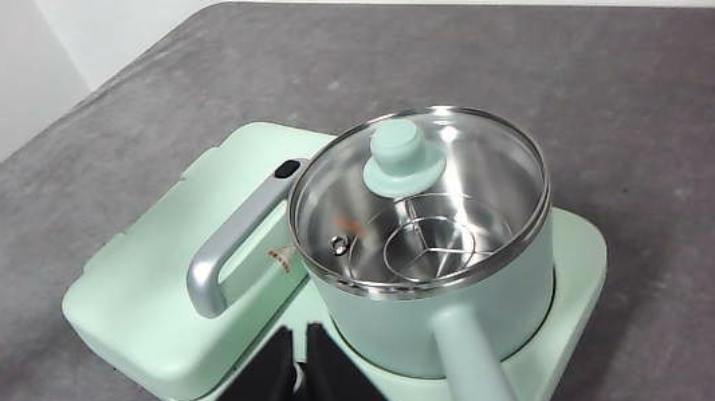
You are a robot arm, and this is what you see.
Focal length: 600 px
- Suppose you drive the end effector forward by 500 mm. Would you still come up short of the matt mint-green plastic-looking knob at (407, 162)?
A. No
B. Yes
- A
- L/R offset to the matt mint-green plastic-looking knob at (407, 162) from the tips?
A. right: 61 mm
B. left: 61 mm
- A
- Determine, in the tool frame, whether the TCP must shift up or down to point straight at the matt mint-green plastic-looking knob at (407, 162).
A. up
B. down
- B
